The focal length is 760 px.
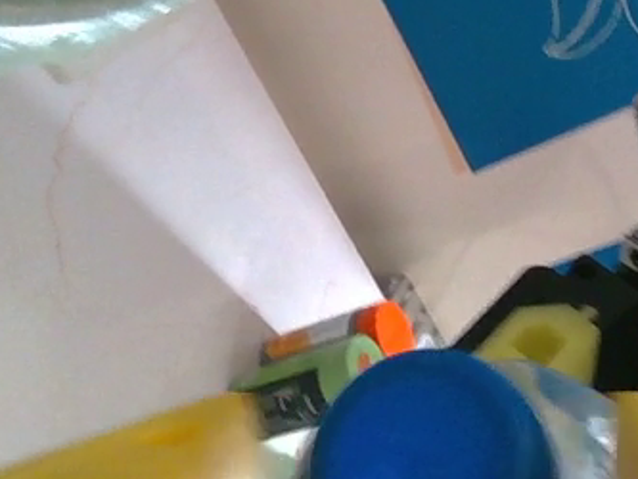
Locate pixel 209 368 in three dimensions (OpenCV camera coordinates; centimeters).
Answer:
(-7.5, 8.9, 55.8)

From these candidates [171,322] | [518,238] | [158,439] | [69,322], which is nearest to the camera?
[158,439]

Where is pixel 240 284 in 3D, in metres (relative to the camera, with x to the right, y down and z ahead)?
(-0.060, 0.034, 0.614)

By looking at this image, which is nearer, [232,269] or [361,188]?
[232,269]

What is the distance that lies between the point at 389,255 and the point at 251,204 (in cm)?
23.4

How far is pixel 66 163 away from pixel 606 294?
0.416 m

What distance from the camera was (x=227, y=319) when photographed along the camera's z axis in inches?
23.19

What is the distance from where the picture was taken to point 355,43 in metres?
0.747

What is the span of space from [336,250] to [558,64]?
10.96 inches

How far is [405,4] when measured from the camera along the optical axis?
712 mm

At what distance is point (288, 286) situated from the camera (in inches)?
26.13

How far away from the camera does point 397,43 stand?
2.398 ft

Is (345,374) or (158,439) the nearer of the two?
(158,439)

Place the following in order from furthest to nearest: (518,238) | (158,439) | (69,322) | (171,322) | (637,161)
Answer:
(518,238), (637,161), (171,322), (69,322), (158,439)

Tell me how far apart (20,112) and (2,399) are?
178 millimetres

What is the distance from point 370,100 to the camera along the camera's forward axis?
76.8cm

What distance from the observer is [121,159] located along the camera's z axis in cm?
55.3

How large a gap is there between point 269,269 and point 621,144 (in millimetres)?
353

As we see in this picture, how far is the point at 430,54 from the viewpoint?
72.4 centimetres

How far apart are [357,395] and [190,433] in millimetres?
20

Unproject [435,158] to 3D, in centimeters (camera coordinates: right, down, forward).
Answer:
(12.1, -8.4, 77.0)

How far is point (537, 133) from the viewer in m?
0.719

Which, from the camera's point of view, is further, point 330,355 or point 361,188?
point 361,188
